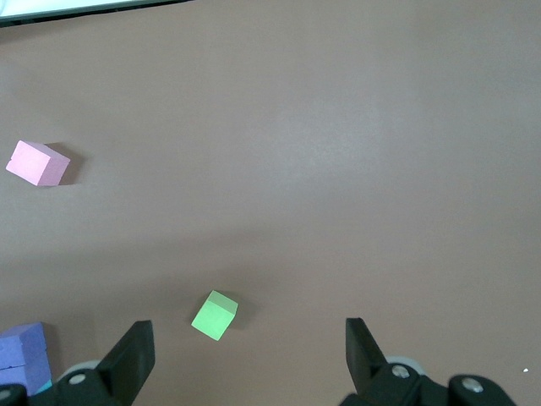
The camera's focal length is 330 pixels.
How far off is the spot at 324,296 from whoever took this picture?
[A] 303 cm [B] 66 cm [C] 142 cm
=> [B] 66 cm
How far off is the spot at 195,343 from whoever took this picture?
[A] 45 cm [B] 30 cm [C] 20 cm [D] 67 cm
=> [D] 67 cm
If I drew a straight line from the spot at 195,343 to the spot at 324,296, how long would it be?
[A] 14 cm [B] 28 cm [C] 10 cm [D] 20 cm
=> [B] 28 cm
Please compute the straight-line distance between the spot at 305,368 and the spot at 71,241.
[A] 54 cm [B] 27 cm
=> [A] 54 cm
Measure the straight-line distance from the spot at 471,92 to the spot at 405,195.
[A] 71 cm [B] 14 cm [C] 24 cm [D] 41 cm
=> [C] 24 cm
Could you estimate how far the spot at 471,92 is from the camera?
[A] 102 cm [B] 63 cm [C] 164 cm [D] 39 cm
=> [B] 63 cm
